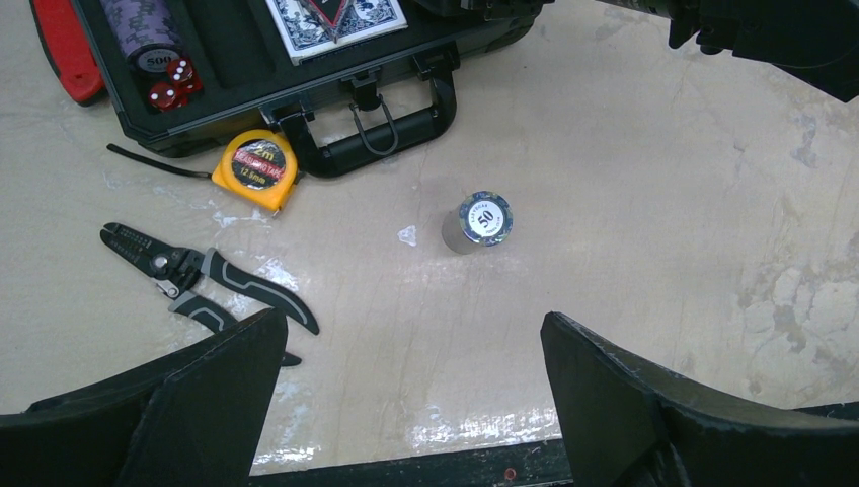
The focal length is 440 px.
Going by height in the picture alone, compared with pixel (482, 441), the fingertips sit higher.
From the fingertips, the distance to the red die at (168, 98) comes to 270 millimeters.
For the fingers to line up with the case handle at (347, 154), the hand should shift 62 millimeters to the left.
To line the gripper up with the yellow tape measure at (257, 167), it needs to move 129 millimeters to the left.
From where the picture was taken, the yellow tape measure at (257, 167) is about 335 millimeters away.
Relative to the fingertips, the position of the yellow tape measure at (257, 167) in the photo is higher.
